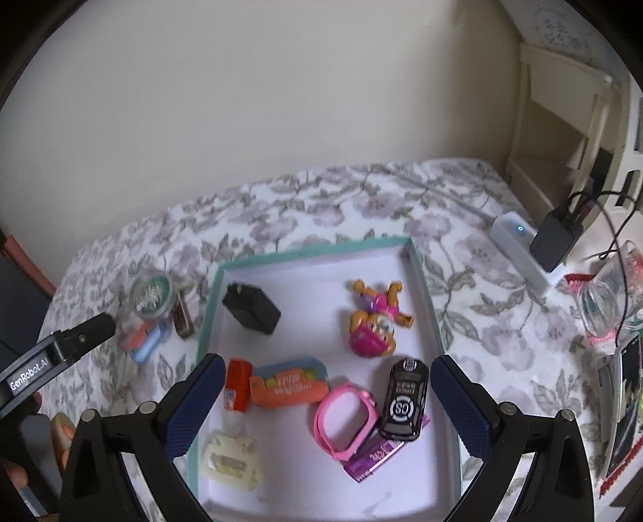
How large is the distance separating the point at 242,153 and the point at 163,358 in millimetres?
378

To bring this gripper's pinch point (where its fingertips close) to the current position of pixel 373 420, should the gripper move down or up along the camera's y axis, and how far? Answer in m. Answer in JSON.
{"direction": "down", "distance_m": 0.072}

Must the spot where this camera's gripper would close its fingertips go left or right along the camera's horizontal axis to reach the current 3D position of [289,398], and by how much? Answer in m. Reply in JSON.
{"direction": "left", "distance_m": 0.032}

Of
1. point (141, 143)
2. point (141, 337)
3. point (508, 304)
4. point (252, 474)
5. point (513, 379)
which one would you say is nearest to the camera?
point (252, 474)

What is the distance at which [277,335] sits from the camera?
0.828 feet

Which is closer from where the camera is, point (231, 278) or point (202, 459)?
point (202, 459)

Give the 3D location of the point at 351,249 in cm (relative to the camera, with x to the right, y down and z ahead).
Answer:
(2.9, -3.8, 27.6)

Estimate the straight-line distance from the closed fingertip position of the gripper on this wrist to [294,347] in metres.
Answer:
0.120

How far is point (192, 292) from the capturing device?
0.313 metres

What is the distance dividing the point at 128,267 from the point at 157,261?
0.112 metres

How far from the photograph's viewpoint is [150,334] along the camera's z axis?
10.31 inches

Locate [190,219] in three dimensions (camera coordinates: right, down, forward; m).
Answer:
(-0.270, -0.128, 0.427)

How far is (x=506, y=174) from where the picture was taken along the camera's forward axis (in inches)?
16.05

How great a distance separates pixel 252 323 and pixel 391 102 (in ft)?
1.359

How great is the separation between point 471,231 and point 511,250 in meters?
0.064

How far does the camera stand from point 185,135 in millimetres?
365

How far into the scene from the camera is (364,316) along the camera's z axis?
0.697 feet

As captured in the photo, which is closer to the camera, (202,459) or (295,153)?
(202,459)

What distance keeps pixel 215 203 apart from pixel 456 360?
0.473m

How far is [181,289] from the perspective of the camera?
1.050 feet

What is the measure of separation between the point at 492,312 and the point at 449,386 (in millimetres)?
190

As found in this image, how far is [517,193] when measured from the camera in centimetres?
38.4

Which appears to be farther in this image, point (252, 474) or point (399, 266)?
point (399, 266)

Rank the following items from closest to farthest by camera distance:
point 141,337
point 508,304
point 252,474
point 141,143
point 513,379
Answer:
point 252,474 < point 513,379 < point 508,304 < point 141,337 < point 141,143

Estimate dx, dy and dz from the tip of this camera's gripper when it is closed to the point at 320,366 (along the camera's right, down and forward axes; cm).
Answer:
(-0.6, 3.5, 7.6)

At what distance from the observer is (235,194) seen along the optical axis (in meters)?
0.437

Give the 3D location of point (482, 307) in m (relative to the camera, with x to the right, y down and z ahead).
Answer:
(0.167, 0.026, 0.228)
